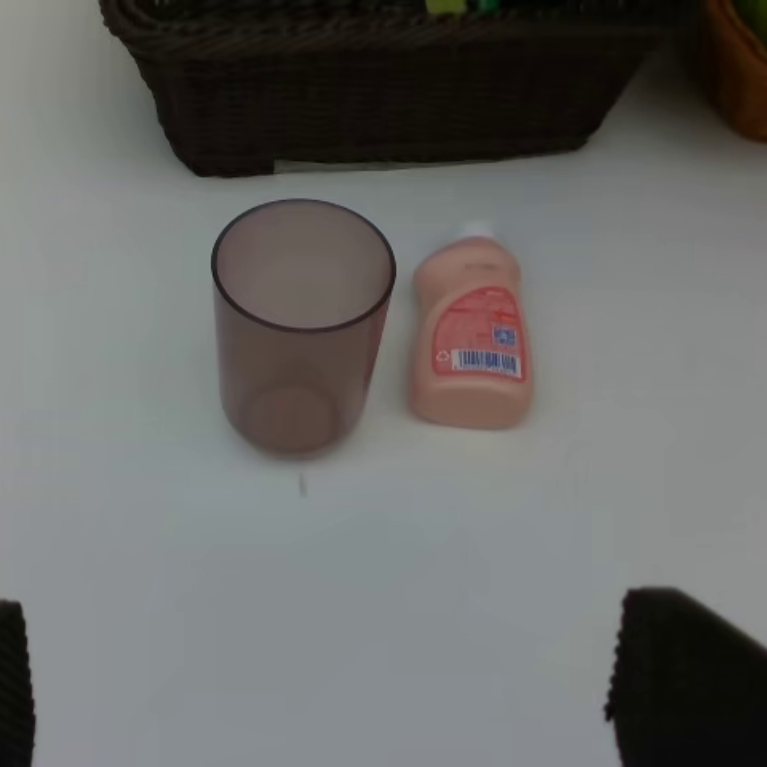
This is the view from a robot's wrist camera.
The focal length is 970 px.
### If a visual-servo error is the pink bottle seen at x=472, y=376's pixel position minus the mauve cup's, does the x part of that error point left or right?
Right.

### If you trim the photo inward from its left edge, which gets cut off first, the mauve cup or the pink bottle seen at x=472, y=376?
The mauve cup.

